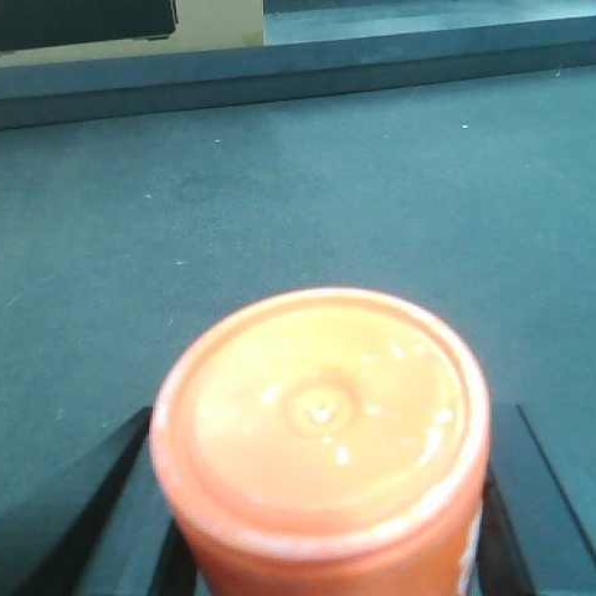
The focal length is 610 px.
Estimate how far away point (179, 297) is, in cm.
58.1
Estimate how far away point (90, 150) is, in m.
0.756
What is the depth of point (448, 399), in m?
0.088
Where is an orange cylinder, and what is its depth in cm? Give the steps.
Pixel: (320, 425)
Edges: (152, 442), (488, 442)
Apparent size = 488 - 152 = 336 px
Physical size ≈ 4.6 cm
Distance = focal length · physical size / apparent size = 610 · 4.6 / 336 = 8.4 cm
